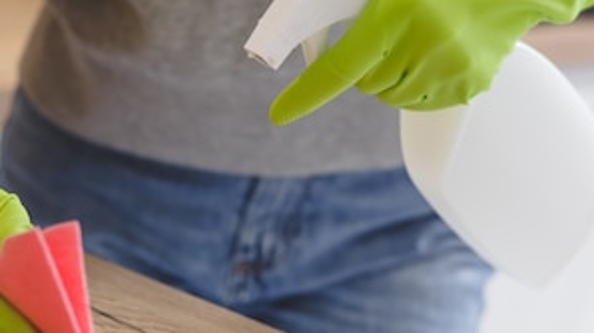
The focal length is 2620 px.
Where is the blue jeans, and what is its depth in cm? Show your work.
Pixel: (270, 246)
Opposite edges: (2, 154), (477, 318)
Span in pixels = √((477 - 2)² + (318 - 154)²) = 503 px
True span ≈ 33.5 cm
Depth = focal length × true span / span in pixels = 2620 × 33.5 / 503 = 174.5 cm
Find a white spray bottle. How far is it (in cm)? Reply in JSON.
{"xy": [469, 148], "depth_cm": 152.5}
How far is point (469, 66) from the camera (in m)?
1.430
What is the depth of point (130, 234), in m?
1.757
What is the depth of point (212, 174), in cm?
173.7
